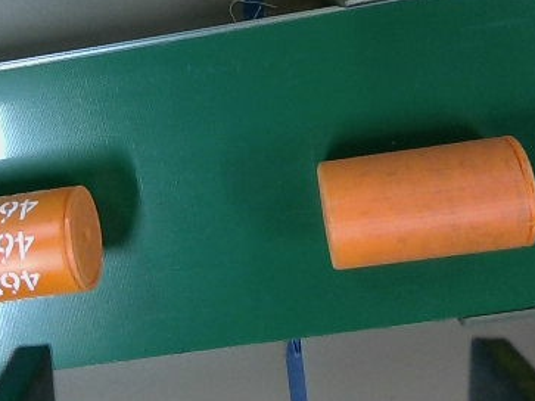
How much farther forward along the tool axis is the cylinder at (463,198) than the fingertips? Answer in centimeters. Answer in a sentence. The cylinder at (463,198) lies ahead of the gripper tips, along the gripper axis, by 11.5 centimeters.
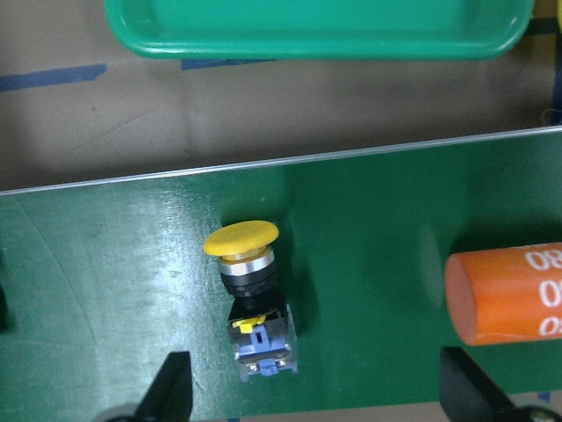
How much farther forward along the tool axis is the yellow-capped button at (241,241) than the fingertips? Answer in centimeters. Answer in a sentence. The yellow-capped button at (241,241) lies ahead of the gripper tips, along the gripper axis, by 4.5 centimeters.
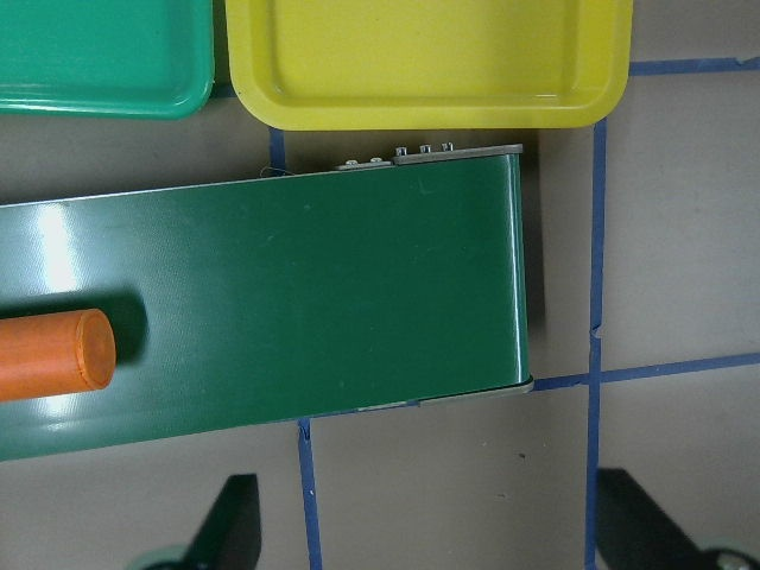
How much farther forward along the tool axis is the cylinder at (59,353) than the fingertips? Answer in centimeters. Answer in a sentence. The cylinder at (59,353) lies ahead of the gripper tips, along the gripper axis, by 13.5 centimeters.
